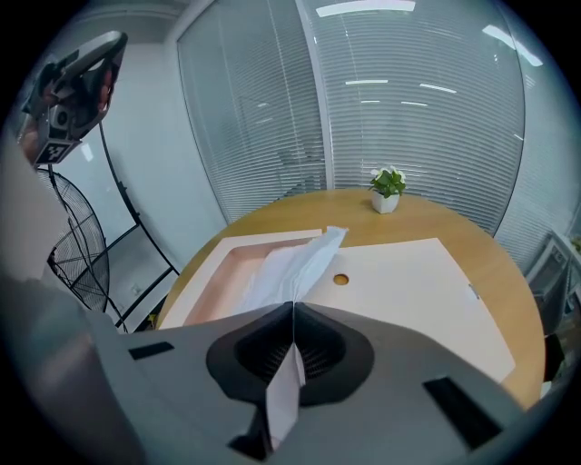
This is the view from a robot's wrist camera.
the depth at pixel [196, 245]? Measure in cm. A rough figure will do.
Approx. 136cm
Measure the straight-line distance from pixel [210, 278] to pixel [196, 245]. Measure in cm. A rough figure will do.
Approx. 149cm
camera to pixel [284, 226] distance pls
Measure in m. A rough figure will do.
Approx. 0.43m
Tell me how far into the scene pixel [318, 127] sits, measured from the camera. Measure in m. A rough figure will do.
Approx. 0.59m
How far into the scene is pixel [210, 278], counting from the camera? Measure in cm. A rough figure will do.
Approx. 20cm
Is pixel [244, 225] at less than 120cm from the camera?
Yes
